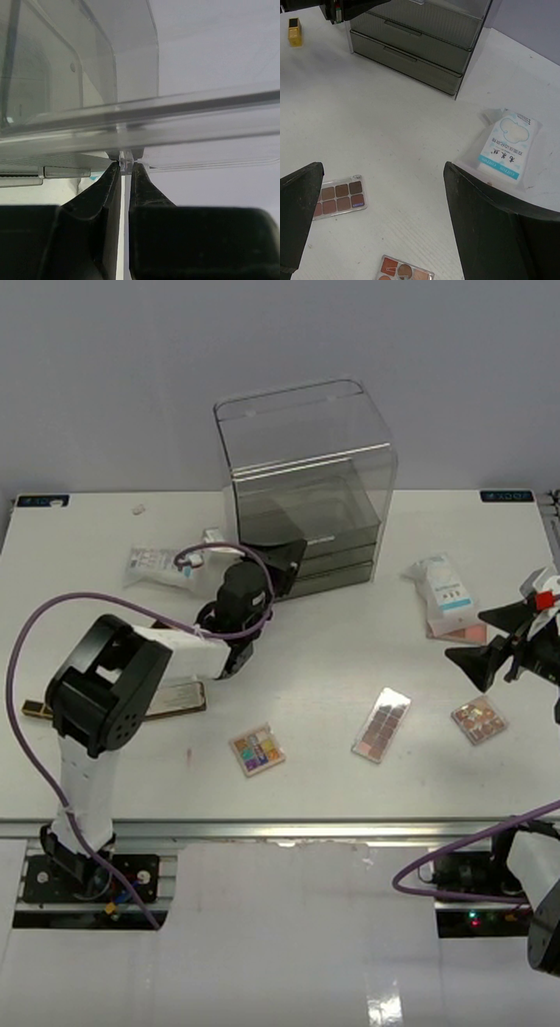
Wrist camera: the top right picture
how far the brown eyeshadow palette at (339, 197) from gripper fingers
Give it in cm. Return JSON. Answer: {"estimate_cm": 21.7}
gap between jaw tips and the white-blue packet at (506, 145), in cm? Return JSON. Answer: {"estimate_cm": 26.6}
